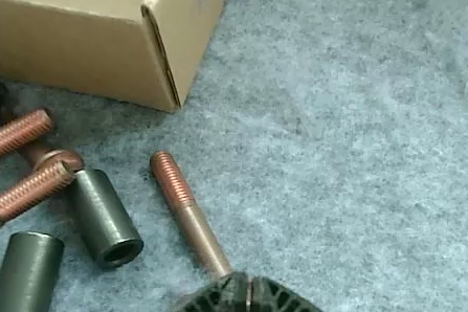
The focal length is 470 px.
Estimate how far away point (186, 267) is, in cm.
17.3
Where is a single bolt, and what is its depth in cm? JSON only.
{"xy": [188, 212], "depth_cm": 17.5}
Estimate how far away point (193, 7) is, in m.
0.185
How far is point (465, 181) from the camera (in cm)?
18.9
